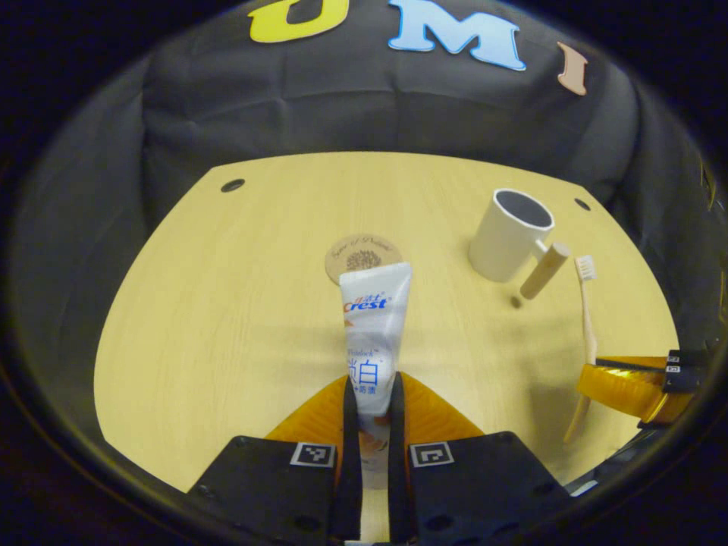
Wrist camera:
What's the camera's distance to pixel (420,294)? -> around 0.272 metres
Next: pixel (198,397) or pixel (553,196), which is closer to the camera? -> pixel (198,397)
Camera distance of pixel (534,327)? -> around 0.234 metres
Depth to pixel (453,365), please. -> around 0.214 metres
